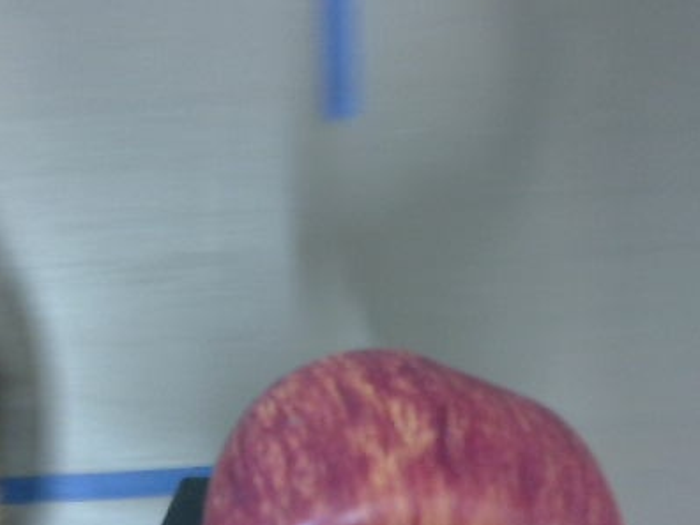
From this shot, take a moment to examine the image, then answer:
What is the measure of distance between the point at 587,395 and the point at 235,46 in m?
0.168

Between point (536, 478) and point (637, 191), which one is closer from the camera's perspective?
point (536, 478)

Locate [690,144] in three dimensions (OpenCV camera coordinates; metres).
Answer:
(0.111, -0.039, 0.278)

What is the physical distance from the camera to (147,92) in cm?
26.6

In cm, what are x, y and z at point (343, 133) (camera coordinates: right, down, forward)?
(-0.2, -4.2, 27.2)

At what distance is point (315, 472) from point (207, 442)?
0.608ft

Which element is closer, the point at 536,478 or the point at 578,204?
the point at 536,478

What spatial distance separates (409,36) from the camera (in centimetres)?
26.7

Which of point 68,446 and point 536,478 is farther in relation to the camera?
point 68,446

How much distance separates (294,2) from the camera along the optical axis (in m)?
0.263

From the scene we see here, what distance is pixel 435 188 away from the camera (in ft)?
0.906

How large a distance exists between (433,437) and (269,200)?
173 millimetres

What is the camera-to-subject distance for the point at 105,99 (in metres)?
0.265

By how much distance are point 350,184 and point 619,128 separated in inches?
3.52

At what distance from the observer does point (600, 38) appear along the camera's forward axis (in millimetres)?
270

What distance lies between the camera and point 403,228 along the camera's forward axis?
0.278 meters

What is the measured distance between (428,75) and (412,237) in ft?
0.175

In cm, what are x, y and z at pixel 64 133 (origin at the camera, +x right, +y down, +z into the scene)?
(-9.4, -4.2, 26.6)

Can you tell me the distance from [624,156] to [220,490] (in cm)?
20.5

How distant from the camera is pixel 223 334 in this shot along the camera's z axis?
28.0 cm

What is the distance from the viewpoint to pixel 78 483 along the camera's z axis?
28.4 cm
